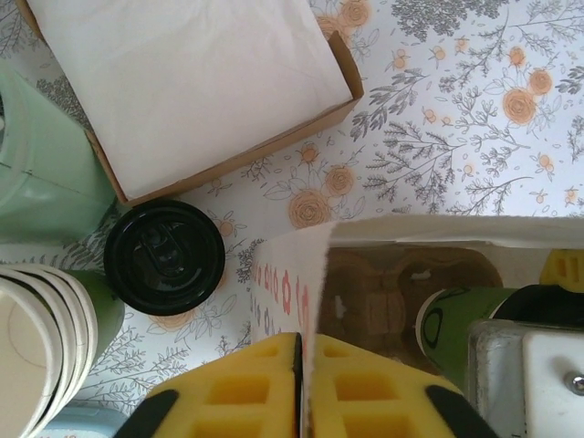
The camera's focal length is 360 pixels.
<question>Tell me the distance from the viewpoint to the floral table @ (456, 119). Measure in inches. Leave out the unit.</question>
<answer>14.5</answer>
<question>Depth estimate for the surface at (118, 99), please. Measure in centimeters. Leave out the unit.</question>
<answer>27.0</answer>
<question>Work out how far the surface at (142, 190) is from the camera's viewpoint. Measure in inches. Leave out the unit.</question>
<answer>10.3</answer>
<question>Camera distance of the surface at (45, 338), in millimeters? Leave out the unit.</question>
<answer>148</answer>
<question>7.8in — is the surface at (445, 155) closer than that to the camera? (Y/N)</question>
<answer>N</answer>
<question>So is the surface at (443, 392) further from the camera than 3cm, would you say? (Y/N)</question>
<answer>Y</answer>
